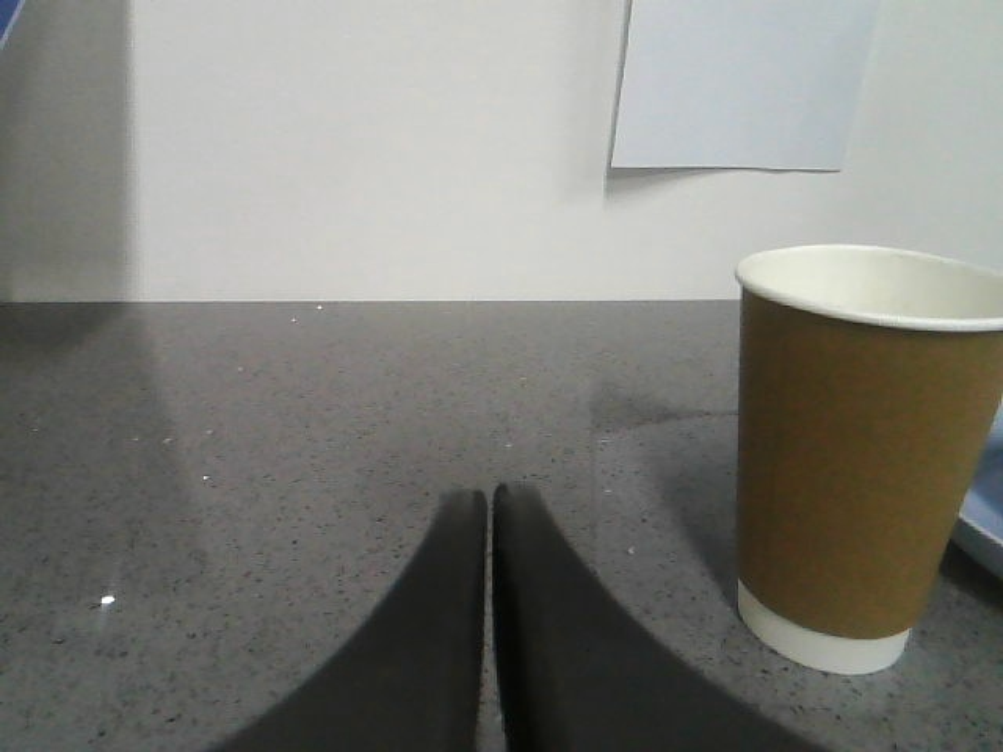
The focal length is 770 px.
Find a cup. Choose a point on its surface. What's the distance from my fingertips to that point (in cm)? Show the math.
Where the fingertips would meet: pixel (485, 537), depth ≈ 12.0 cm
Cup: pixel (859, 455), depth ≈ 23.1 cm
Ahead = object depth - fingertip depth = 23.1 - 12.0 = 11.1 cm
Right of the fingertips ≈ 11.1 cm
Down from the fingertips ≈ 0.3 cm
Total distance = sqrt(ahead^2 + right^2 + down^2) = sqrt(11.1^2 + 11.1^2 + 0.3^2) = 15.7 cm
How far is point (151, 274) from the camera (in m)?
0.65
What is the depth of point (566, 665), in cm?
7.1
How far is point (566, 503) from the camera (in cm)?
36.0
